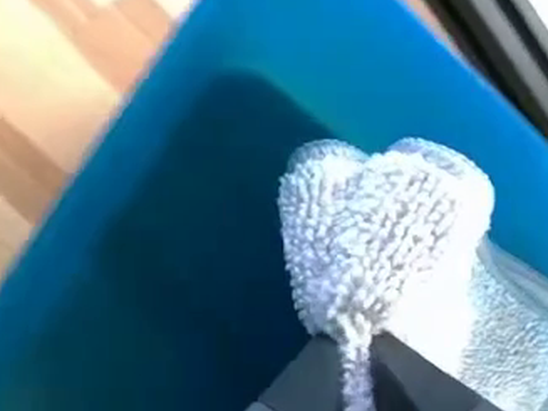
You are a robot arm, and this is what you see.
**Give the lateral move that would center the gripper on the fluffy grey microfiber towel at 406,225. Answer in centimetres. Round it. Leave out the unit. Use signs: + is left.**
-1

